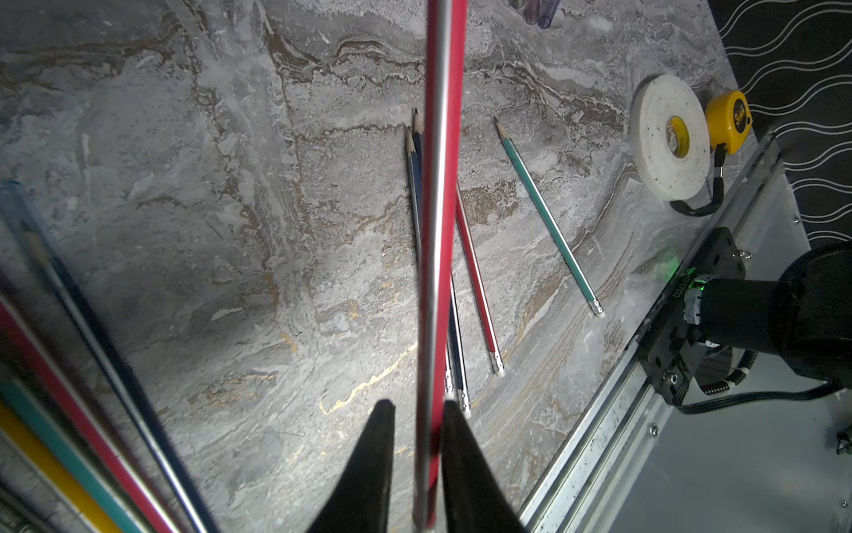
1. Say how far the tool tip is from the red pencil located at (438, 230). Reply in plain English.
The fingertips are 6.2 centimetres from the red pencil located at (438, 230).
